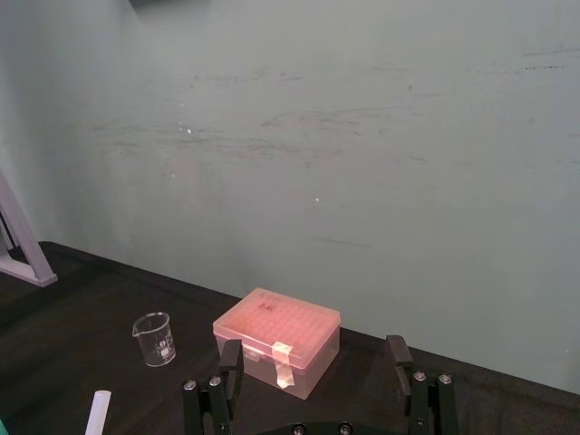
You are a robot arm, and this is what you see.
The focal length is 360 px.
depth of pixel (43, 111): 109.1 centimetres
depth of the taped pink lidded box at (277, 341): 35.4 centimetres
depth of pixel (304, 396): 34.8 centimetres
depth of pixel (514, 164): 52.5 centimetres
